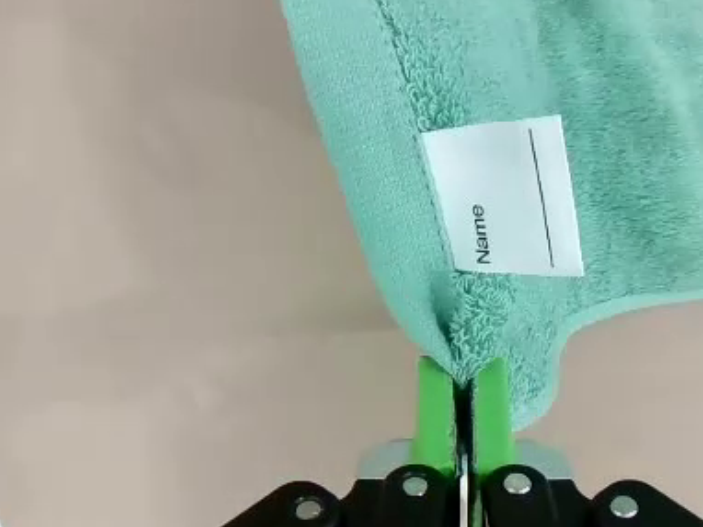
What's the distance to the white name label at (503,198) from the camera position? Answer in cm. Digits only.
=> 13.9
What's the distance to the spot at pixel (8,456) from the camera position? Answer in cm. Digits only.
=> 29.0
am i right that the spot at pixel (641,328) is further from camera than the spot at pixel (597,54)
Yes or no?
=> Yes
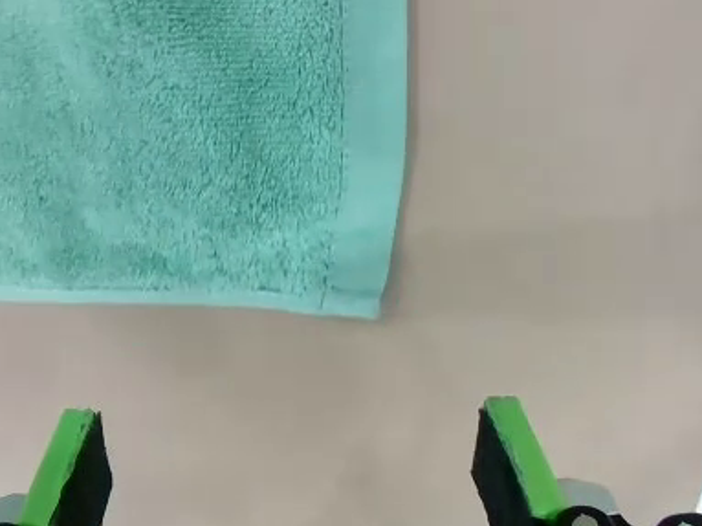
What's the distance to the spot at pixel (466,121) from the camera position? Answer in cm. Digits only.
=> 18.9
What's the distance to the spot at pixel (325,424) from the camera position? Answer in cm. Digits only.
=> 22.5
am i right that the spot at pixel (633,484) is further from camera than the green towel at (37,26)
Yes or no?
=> Yes
